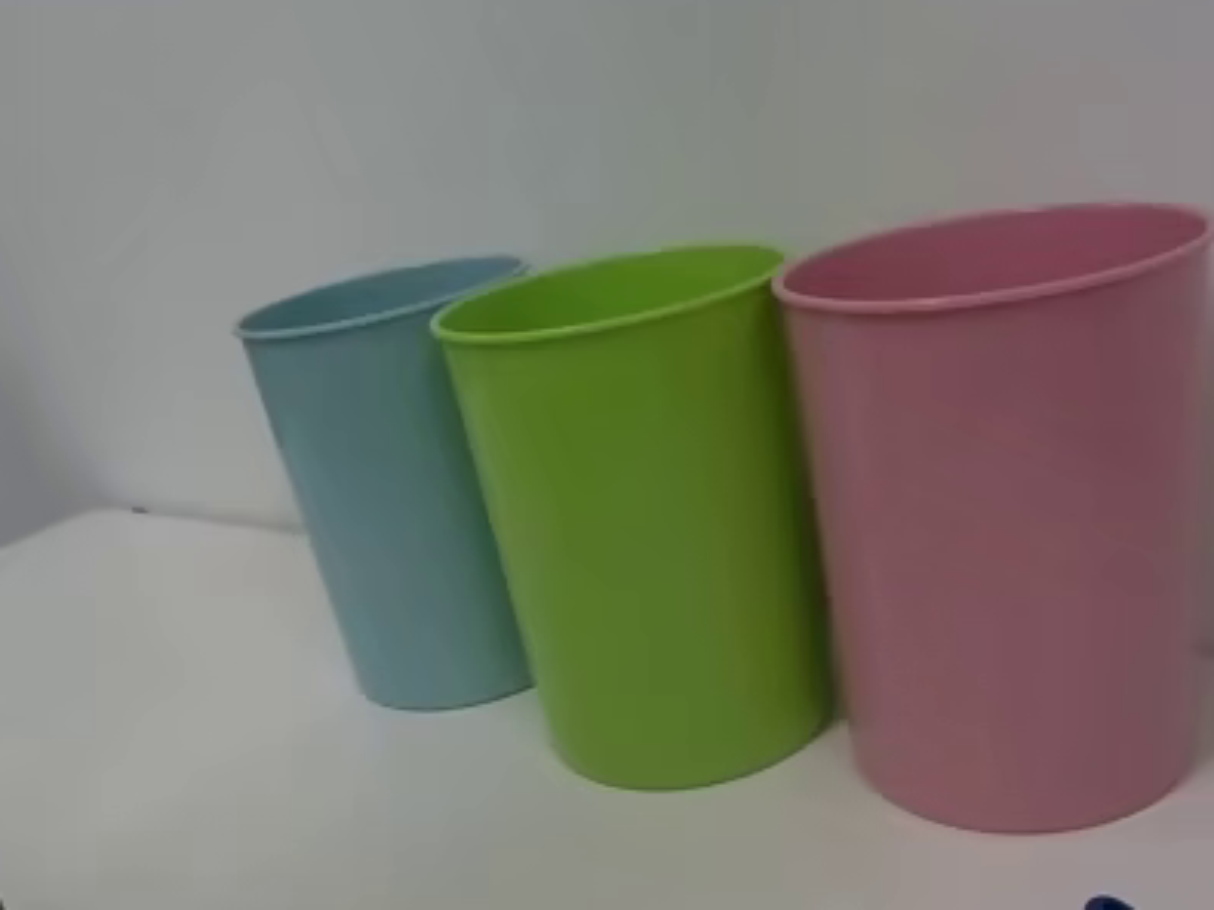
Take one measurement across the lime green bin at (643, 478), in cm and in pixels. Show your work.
Actual size ≈ 26.7 cm
Opposite edges: (603, 259), (678, 785)
Size in pixels = √((678 - 603)² + (785 - 259)²) = 531 px
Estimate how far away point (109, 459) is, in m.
1.155
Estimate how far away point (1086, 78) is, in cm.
50.8
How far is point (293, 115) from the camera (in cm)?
79.5
